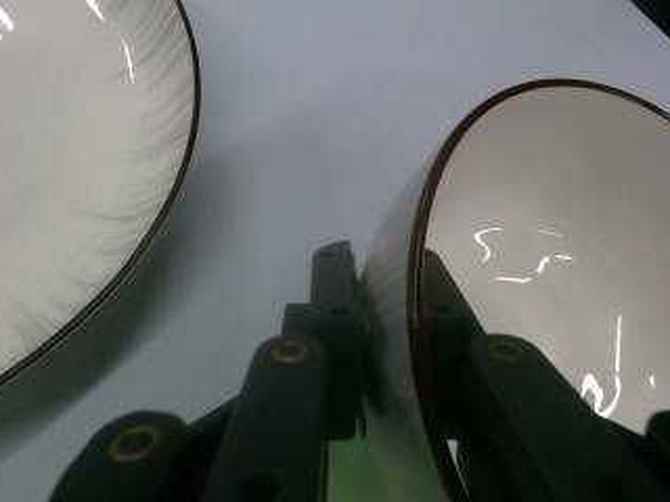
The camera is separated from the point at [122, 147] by 12.5 cm.
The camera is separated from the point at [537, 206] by 12.2 cm.
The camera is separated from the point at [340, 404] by 7.6 cm.
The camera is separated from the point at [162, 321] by 12.2 cm.
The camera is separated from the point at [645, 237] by 11.4 cm.
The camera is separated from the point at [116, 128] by 12.7 cm.
